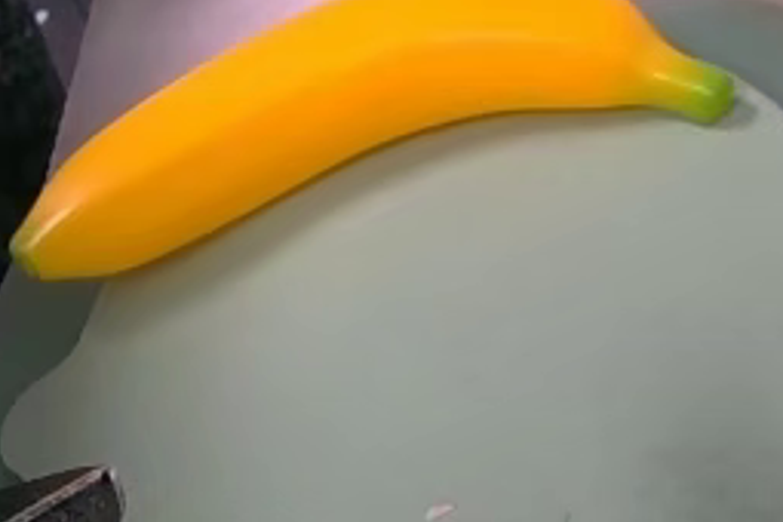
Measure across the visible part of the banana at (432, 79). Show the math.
Real span ≈ 13.0 cm
Edge pixels: (53, 177), (648, 25)
Span in the image = √((648 − 53)² + (177 − 25)²) = 614 px
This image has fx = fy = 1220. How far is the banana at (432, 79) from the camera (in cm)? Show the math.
Distance = focal length × real span ÷ span in the image = 1220 × 13.0 ÷ 614 = 25.8 cm
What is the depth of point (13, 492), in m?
0.088
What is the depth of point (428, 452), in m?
0.223
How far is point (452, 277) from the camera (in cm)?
25.1
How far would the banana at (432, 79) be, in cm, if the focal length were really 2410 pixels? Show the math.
Distance = focal length × real span ÷ span in the image = 2410 × 13.0 ÷ 614 = 51.0 cm
